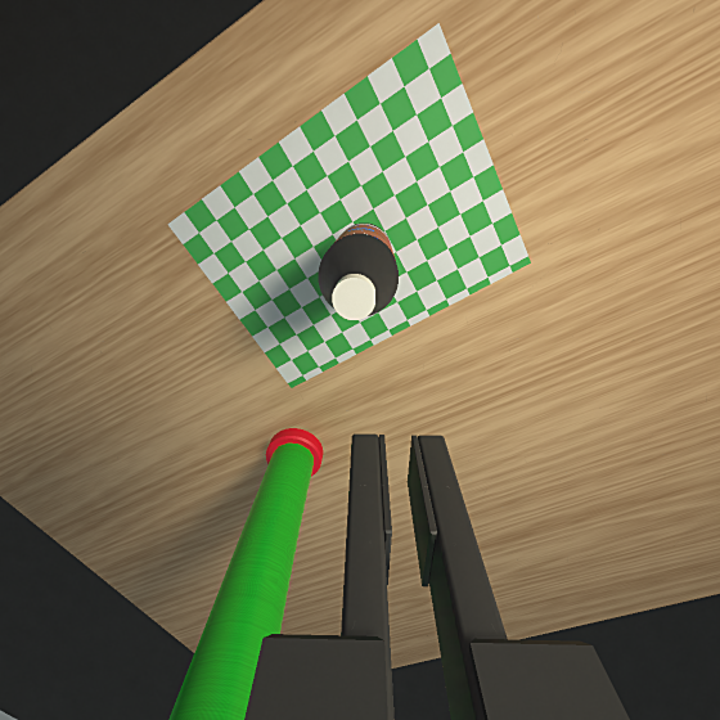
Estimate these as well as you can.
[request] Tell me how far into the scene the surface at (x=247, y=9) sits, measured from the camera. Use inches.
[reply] 39.5
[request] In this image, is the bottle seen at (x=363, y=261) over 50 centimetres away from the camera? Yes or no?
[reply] No
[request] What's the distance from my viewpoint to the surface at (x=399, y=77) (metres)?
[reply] 0.367
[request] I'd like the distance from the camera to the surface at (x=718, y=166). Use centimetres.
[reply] 39.1
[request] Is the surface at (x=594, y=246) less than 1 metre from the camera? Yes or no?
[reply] Yes
